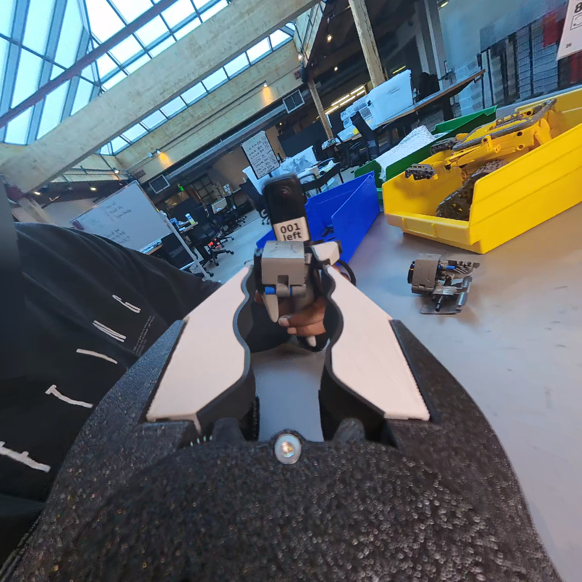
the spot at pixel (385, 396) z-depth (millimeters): 66
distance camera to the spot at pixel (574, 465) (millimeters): 140
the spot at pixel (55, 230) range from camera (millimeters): 298
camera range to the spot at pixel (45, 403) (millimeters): 175
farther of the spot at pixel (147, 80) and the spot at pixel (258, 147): spot at pixel (147, 80)
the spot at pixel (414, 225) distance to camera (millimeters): 401
